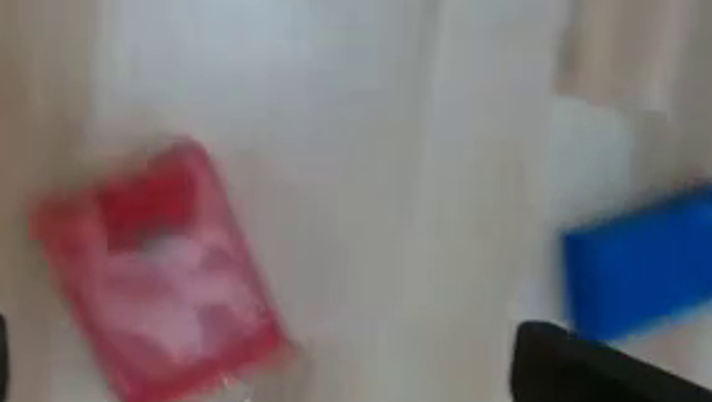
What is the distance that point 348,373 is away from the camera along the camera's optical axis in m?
0.245

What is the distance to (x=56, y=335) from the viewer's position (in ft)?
0.663

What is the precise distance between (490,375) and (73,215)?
150 millimetres

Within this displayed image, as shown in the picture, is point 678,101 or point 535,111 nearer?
point 535,111

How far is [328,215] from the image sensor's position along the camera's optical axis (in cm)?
23.3

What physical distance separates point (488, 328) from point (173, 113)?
12.2cm

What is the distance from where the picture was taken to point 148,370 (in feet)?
0.610

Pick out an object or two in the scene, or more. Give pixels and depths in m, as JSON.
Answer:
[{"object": "blue block", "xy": [658, 255], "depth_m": 0.269}, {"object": "small red block", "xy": [156, 280], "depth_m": 0.184}]

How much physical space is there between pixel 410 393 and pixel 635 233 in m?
0.083

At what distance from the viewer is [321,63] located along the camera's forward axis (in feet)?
0.736

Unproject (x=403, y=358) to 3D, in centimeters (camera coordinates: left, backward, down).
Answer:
(-1.3, -25.3, 4.8)

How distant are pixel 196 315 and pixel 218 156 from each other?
0.153 feet

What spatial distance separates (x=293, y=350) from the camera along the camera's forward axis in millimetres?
235

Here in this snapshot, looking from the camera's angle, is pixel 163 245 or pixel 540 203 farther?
pixel 540 203

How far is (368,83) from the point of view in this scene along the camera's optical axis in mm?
232

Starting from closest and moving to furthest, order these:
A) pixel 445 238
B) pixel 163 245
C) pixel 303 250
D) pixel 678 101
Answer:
pixel 163 245, pixel 303 250, pixel 445 238, pixel 678 101

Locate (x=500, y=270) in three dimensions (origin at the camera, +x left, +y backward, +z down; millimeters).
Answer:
(-43, -264, 22)

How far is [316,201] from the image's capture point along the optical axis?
9.08 inches
